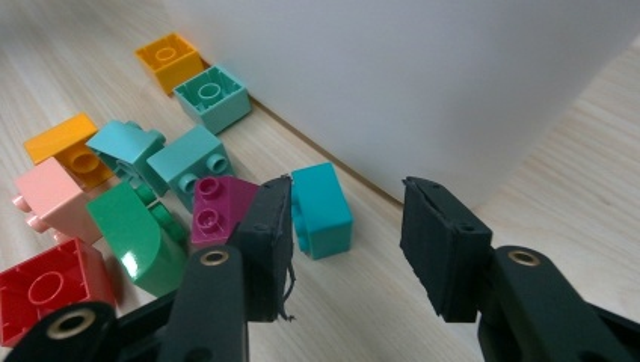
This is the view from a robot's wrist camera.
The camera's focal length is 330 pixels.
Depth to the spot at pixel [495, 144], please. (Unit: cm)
11.2 cm or so.

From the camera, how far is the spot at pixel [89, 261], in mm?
Depth: 141 mm.

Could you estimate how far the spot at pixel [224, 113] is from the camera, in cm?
Depth: 19.2 cm.

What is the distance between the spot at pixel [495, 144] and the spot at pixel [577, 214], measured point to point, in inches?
Around 3.5 in.

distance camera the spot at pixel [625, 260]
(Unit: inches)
I'd estimate 5.9 in.

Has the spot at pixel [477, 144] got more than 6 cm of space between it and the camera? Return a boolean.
True

